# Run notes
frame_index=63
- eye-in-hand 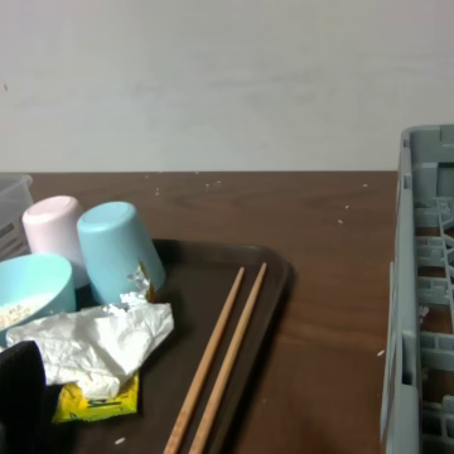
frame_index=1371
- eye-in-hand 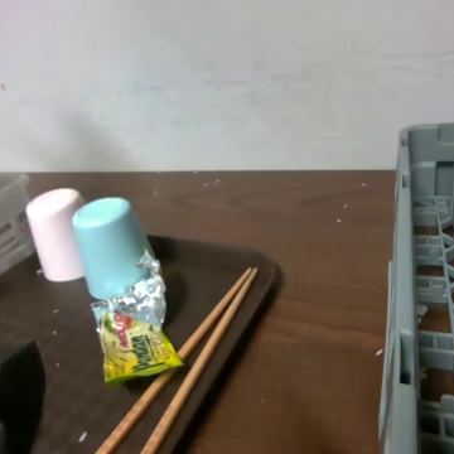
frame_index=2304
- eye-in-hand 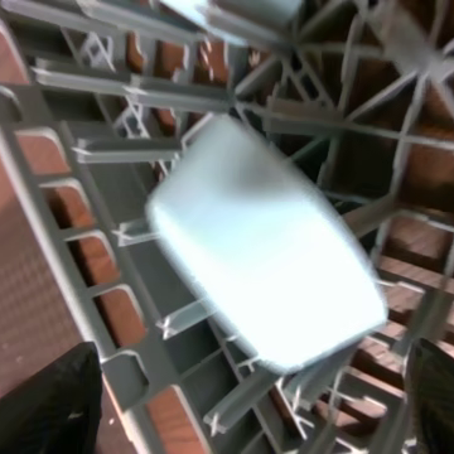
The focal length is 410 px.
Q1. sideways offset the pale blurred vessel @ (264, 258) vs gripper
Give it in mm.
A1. right: 2 mm

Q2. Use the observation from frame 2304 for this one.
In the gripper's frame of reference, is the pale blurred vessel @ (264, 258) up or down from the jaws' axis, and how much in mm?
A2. up: 1 mm

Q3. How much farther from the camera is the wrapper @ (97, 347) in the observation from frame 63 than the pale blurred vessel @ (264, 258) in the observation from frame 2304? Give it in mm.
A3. 160 mm

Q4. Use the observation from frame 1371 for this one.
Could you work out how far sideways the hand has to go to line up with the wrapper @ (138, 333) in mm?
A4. left: 94 mm

